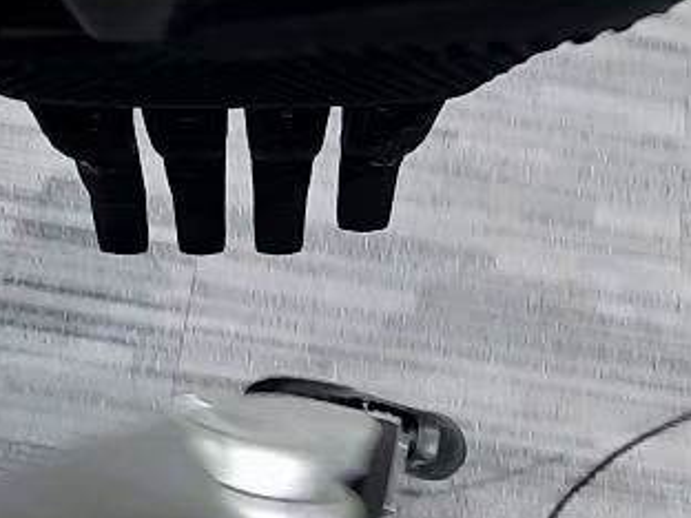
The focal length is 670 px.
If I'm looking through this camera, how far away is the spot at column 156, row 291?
~0.629 metres.
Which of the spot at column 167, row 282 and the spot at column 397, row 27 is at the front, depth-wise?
The spot at column 397, row 27.
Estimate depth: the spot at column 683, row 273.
~0.708 metres.
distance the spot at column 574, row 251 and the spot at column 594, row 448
~0.188 metres.
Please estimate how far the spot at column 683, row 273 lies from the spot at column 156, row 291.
~0.510 metres.
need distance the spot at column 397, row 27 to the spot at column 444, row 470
~0.586 metres.
